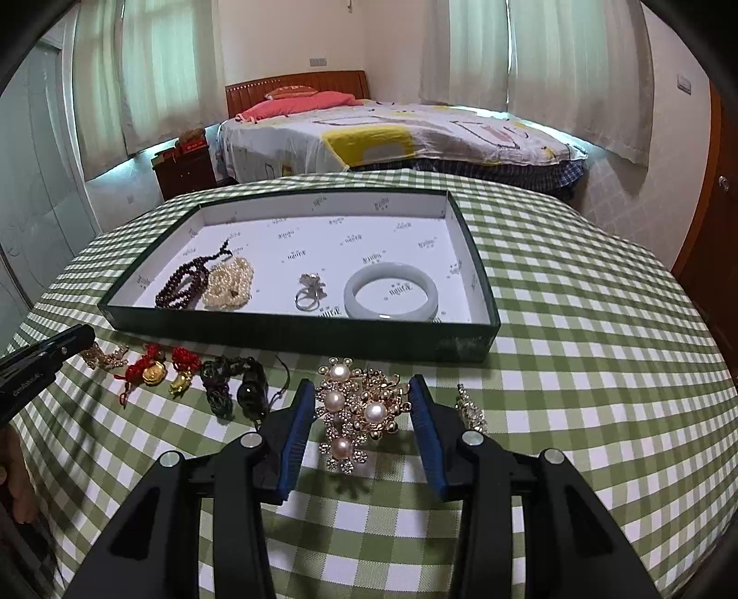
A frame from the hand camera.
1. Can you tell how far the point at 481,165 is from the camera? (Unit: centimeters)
68.7 cm.
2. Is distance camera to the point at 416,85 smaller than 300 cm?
Yep.
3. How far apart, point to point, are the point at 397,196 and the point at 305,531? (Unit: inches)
12.3 in.
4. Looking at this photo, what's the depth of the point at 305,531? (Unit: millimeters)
102 mm.
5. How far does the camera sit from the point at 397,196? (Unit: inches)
11.7 in.
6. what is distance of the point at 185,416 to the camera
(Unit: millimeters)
145 mm.
